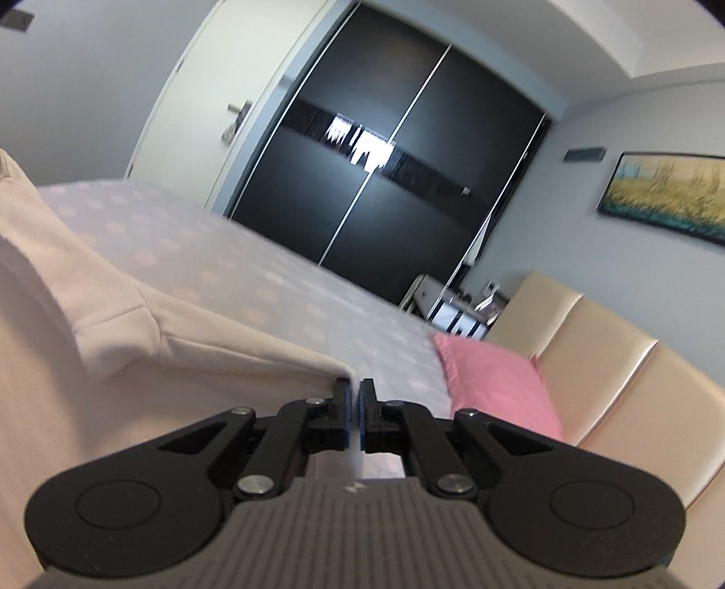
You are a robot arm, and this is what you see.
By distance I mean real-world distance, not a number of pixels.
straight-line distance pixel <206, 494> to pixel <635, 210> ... 1.71m
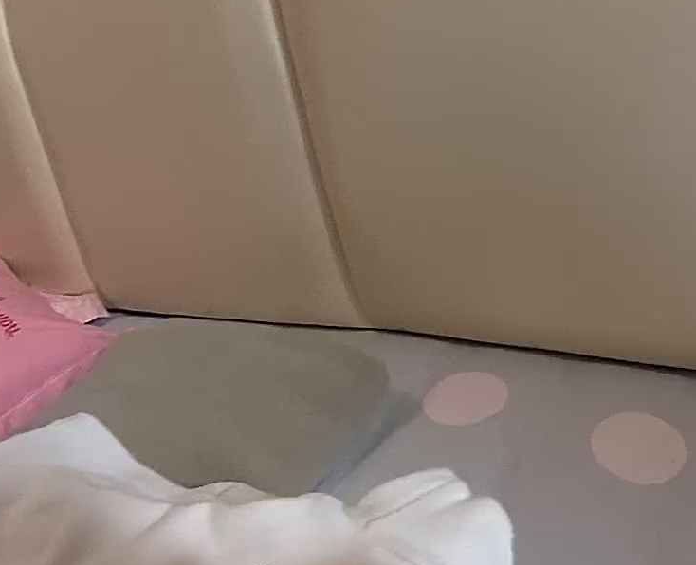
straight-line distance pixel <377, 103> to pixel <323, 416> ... 0.26m
